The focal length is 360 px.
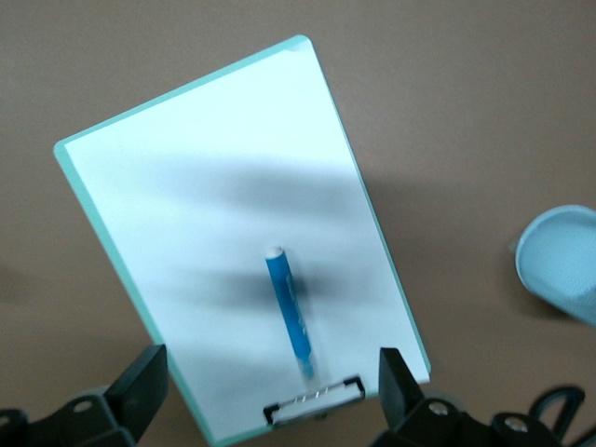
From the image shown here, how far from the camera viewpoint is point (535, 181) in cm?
29.0

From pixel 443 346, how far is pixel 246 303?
0.592 feet

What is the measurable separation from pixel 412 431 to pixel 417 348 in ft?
0.799

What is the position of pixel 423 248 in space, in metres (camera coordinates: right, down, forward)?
(0.104, 0.019, 0.303)

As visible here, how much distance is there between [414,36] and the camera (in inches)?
10.61

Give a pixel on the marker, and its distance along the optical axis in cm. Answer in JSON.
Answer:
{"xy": [290, 312], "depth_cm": 30.0}

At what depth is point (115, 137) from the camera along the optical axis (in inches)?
11.21

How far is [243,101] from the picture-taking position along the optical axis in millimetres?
278

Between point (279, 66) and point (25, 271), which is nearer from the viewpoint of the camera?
point (279, 66)

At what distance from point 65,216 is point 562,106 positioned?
411mm

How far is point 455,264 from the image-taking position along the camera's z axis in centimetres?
30.6

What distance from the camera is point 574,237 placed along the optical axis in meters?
0.294

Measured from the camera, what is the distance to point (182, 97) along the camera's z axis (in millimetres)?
278

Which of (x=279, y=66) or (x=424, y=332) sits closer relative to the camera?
(x=279, y=66)

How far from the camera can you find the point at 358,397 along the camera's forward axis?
32.3 centimetres

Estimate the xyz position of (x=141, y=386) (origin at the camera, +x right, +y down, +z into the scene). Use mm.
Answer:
(-55, 56, 125)

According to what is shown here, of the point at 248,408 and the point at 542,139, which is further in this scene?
the point at 248,408

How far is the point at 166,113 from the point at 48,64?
0.096 meters
